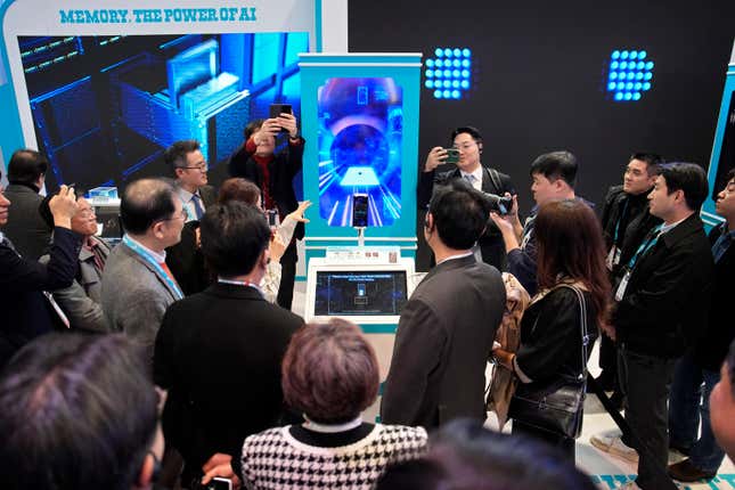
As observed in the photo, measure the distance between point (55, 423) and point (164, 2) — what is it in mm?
5029

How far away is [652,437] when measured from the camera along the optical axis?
2.55 metres

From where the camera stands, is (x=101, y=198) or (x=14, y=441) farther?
(x=101, y=198)

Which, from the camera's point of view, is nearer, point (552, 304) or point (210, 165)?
point (552, 304)

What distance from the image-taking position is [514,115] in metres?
4.82

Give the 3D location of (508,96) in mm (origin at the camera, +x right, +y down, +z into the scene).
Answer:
(1342, -1412, 4773)

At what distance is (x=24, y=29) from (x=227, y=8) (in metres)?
2.03

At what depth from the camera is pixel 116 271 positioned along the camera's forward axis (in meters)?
1.90

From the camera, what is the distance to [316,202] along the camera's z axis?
352 cm

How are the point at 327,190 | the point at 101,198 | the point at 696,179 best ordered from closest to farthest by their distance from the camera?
the point at 696,179
the point at 327,190
the point at 101,198

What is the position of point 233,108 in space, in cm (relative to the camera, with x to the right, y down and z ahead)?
(-135, -137, 506)

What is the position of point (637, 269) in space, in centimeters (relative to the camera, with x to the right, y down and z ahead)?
(140, 13, 260)

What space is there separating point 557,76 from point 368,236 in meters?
2.59

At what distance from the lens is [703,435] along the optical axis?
271 centimetres

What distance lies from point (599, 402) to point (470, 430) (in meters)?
3.28

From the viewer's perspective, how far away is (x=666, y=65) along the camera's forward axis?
15.4 ft

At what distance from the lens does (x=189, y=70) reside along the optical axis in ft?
16.3

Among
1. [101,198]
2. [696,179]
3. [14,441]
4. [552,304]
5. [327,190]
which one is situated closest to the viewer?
[14,441]

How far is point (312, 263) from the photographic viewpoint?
2.83m

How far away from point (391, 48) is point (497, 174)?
170cm

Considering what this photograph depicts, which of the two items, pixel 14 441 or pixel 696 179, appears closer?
pixel 14 441

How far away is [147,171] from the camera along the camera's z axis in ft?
17.4

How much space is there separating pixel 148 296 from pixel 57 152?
432 cm
